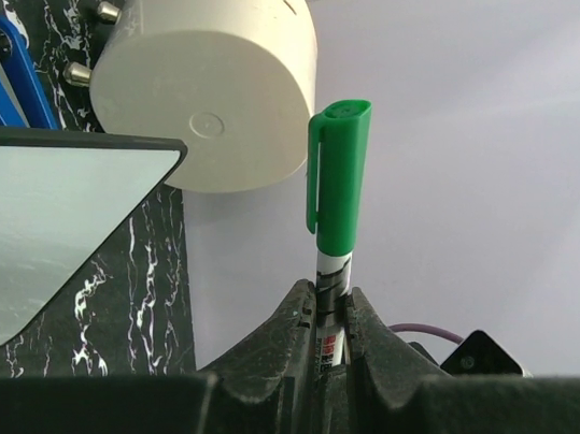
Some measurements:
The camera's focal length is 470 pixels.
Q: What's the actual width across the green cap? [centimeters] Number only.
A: 1.4
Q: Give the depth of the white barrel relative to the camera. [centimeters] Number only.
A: 46.2
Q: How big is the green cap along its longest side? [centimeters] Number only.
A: 4.0
